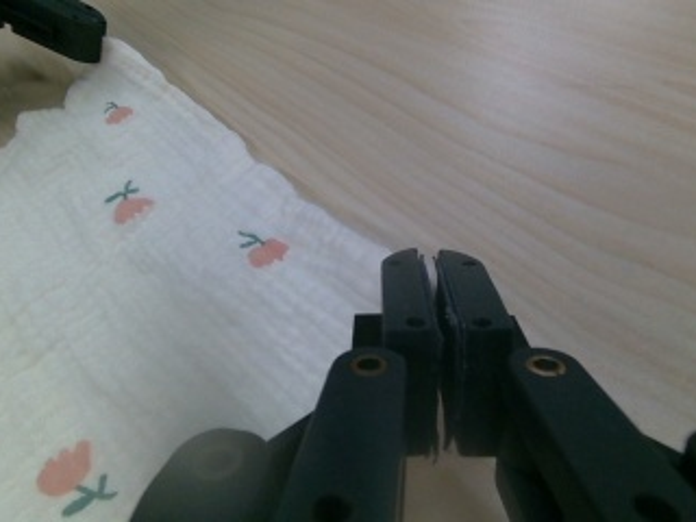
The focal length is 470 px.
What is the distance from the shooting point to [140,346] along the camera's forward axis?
6.68 inches

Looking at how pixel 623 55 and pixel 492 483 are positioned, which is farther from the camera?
pixel 623 55

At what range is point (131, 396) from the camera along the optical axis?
0.160 m

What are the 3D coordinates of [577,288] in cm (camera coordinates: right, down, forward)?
(7.1, 0.8, 14.1)

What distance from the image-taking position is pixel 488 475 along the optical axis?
0.392 feet

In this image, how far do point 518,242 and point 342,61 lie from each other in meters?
0.141

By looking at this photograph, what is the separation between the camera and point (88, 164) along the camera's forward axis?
0.243 meters

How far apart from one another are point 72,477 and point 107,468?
0.011 metres

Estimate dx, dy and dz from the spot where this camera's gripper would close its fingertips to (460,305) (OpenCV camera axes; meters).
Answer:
(0.001, 0.001, -0.031)

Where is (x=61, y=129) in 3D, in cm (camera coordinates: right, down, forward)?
(-15.4, -7.2, 26.8)

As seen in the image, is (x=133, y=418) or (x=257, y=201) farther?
(x=257, y=201)

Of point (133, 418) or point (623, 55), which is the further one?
point (623, 55)

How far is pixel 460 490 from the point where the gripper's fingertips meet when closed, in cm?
5.4

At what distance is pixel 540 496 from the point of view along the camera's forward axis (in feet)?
0.197

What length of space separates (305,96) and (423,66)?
2.30 inches

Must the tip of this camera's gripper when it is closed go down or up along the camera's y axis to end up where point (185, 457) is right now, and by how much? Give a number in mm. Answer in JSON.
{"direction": "down", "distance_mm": 17}

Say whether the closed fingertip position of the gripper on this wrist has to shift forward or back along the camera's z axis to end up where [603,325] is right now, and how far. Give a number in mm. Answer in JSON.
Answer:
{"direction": "forward", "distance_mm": 21}

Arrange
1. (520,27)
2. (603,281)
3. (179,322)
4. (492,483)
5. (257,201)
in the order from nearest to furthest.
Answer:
(492,483) → (603,281) → (179,322) → (257,201) → (520,27)

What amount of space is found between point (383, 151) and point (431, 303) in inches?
4.96

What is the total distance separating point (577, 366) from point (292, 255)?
0.126 m

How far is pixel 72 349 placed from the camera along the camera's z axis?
0.580 feet

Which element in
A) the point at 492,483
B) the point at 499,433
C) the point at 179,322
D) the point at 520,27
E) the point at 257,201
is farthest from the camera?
the point at 520,27

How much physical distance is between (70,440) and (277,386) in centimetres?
7.0

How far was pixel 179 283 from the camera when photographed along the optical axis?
18.4 cm

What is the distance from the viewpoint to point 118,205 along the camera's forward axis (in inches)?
8.65

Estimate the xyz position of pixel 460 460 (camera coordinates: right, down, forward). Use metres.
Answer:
(0.030, 0.053, 0.123)

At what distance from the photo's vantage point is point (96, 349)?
0.571 feet
